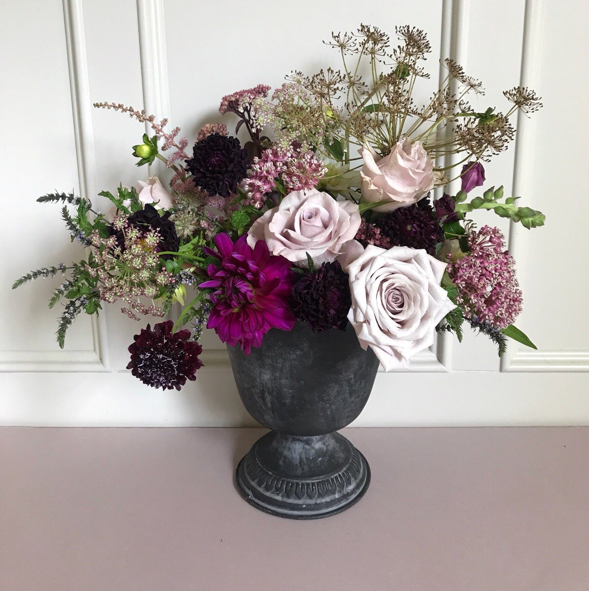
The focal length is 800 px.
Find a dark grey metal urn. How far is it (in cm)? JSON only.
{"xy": [304, 420], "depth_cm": 71.3}
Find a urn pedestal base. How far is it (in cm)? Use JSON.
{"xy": [302, 475], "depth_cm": 74.8}
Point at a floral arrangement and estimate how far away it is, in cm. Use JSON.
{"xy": [308, 216], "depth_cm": 63.3}
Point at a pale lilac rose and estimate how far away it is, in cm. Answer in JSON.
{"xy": [396, 302], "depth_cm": 60.4}
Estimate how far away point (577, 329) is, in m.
0.884
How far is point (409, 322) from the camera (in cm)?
60.0
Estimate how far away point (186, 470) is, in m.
0.813
